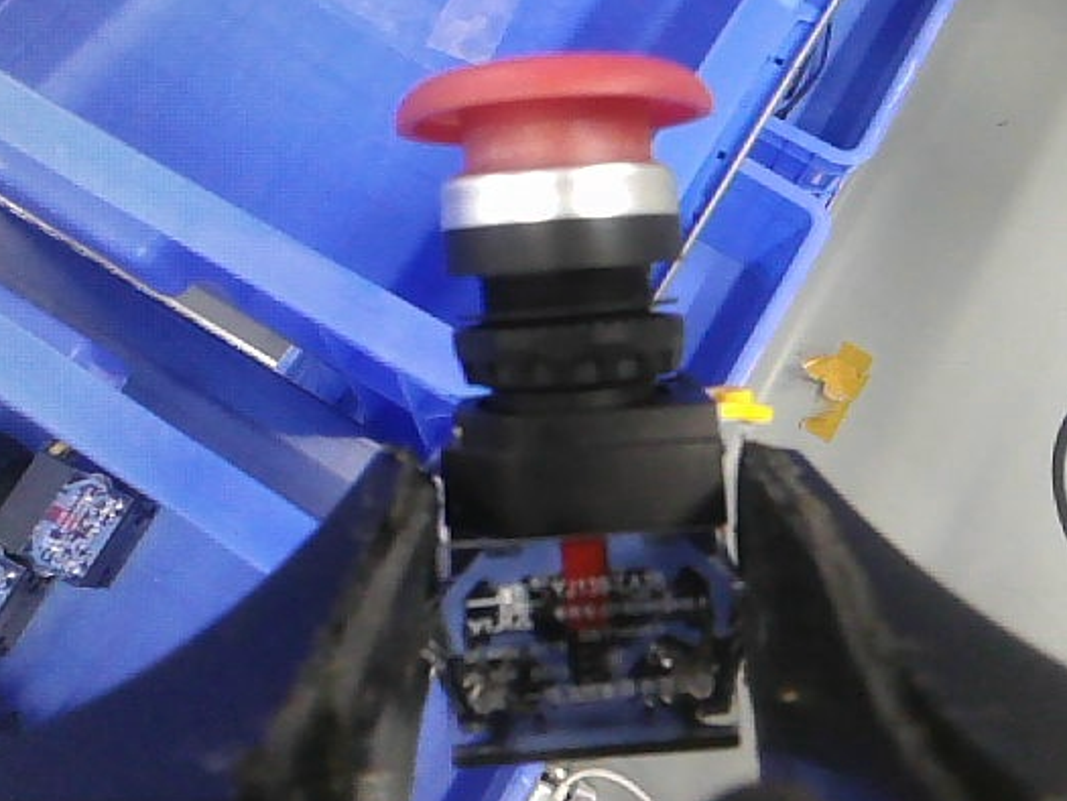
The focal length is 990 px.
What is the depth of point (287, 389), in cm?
37.8
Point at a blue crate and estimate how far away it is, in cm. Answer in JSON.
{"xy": [179, 37], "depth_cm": 44.5}
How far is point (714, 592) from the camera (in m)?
0.116
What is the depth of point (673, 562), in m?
0.115
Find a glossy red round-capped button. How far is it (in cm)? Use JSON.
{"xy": [563, 108], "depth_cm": 11.4}
